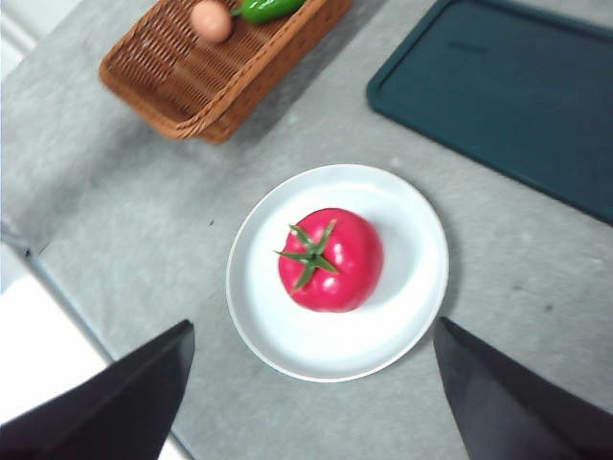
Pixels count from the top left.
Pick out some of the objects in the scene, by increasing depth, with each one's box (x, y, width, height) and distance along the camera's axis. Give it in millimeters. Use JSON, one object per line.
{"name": "red tomato", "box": [279, 208, 104, 104], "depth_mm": 306}
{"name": "white plate", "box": [226, 165, 222, 217], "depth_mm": 348}
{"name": "dark green tray", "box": [368, 0, 245, 223], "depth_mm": 374}
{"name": "brown egg", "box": [191, 0, 42, 44], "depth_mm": 487}
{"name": "brown wicker basket", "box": [100, 0, 252, 143], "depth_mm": 513}

